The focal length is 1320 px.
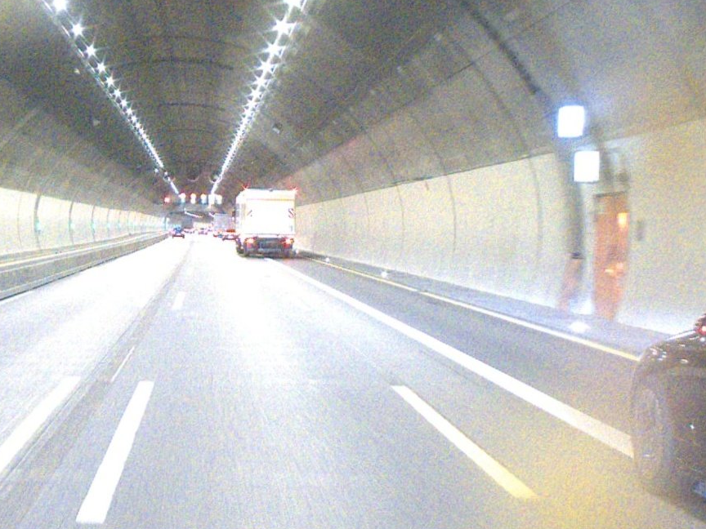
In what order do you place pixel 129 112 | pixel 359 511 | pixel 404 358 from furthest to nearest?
1. pixel 129 112
2. pixel 404 358
3. pixel 359 511

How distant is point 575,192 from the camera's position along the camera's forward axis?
25.7 meters

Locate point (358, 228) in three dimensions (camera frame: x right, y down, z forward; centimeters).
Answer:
(23, -160, 6295)

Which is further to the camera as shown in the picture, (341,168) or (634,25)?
(341,168)

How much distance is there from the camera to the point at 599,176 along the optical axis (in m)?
23.6

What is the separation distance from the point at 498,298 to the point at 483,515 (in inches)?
890

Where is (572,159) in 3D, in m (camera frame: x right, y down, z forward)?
(4.18, -1.92, 25.67)

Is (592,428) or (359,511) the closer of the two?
(359,511)

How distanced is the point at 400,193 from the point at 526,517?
41.4 metres

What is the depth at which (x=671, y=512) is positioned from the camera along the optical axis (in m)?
7.63

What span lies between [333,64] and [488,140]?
11195 millimetres

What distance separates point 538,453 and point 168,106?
6737 cm

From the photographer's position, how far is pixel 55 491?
7.59 m

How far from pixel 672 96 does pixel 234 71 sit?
37547 mm

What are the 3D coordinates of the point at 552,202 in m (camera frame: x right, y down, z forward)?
(4.14, -1.24, 27.89)

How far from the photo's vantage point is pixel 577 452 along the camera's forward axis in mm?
9621

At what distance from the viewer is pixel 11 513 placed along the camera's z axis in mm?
6950

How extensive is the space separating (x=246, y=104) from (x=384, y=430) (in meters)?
58.4

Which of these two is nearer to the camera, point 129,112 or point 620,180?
point 620,180

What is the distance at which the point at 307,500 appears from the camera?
24.9 feet

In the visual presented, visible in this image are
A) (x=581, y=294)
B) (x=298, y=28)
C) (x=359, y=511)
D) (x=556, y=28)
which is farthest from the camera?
(x=298, y=28)

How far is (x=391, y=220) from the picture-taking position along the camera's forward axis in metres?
51.9

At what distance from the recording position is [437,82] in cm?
3301
